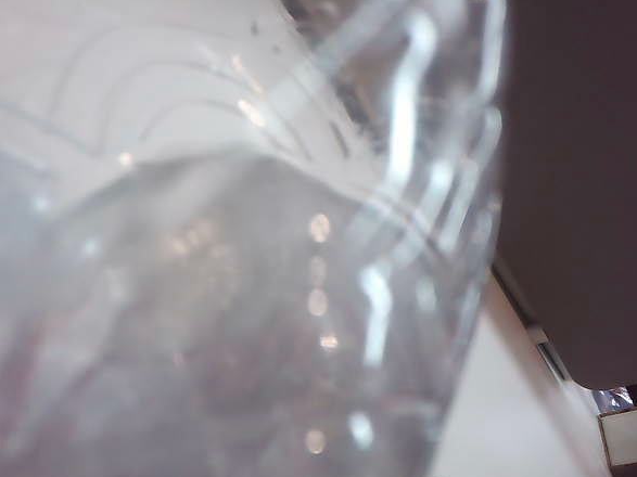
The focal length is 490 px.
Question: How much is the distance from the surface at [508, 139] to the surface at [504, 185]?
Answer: Roughly 2 inches in a straight line.

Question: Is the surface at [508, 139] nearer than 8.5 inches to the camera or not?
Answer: No.

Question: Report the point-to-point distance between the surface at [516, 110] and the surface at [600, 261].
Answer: Looks like 8 inches.

